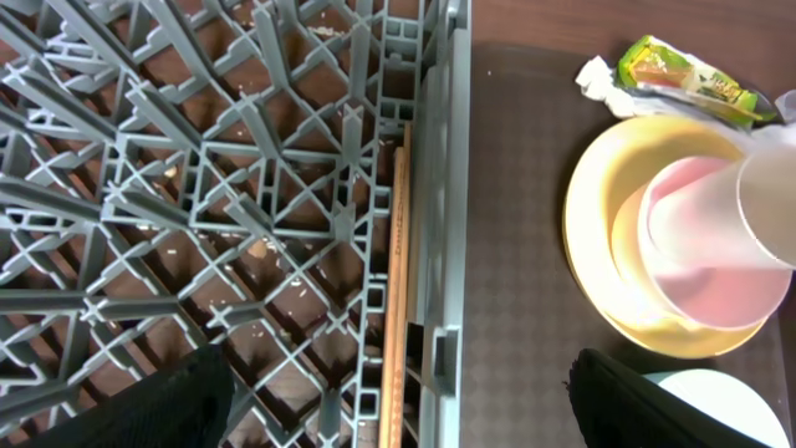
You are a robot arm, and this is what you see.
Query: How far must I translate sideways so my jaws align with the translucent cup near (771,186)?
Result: Right by 8.6 inches
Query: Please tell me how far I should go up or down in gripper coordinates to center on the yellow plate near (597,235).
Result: Down by 2.7 inches
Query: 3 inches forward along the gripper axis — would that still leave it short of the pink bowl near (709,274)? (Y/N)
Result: Y
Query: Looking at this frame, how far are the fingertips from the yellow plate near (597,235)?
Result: 10.1 inches
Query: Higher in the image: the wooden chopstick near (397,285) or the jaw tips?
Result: The wooden chopstick near (397,285)
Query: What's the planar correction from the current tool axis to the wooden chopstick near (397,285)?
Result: Left by 0.1 inches; down by 3.1 inches
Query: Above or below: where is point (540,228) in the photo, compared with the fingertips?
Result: Above
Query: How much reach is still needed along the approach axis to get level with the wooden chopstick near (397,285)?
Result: 5.8 inches
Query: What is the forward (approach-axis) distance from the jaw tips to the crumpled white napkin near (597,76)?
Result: 10.6 inches
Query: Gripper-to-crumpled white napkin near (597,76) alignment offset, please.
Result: Right by 6.2 inches; up by 1.5 inches
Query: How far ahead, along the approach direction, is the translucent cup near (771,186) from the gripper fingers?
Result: 5.9 inches
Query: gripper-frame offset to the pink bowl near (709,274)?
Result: Right by 9.1 inches; down by 3.7 inches; forward by 7.2 inches
